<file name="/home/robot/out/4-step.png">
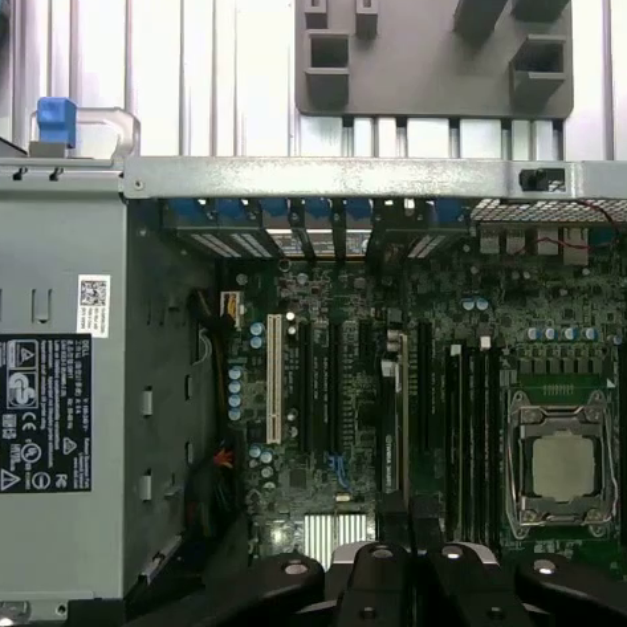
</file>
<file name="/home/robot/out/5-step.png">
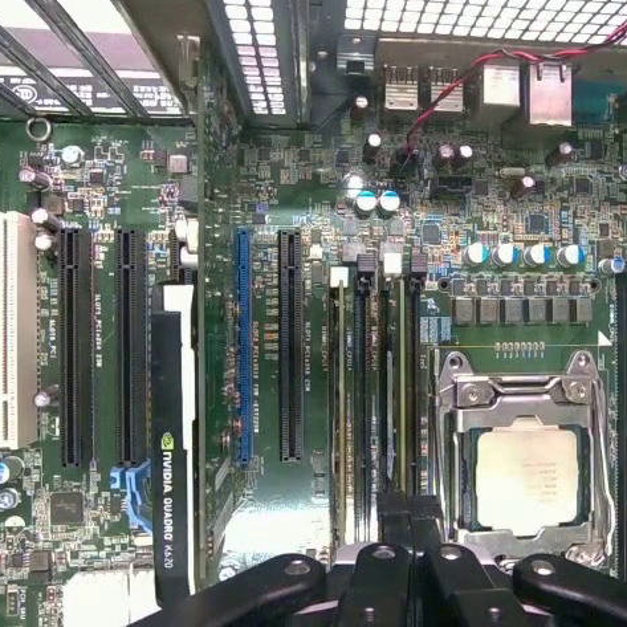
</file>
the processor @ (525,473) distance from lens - 21.4 centimeters.
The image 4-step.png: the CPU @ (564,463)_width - 4.4 centimeters.
